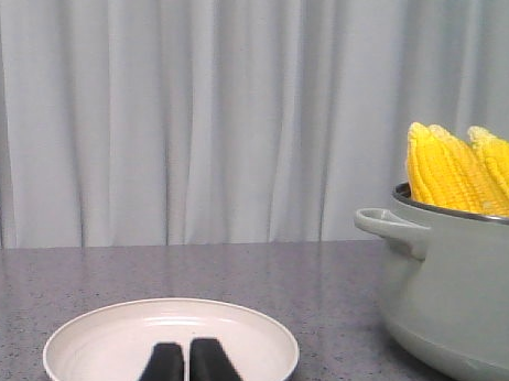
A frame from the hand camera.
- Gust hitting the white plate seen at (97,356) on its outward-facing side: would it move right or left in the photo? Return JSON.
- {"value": "right"}
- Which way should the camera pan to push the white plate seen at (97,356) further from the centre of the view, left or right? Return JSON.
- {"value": "right"}
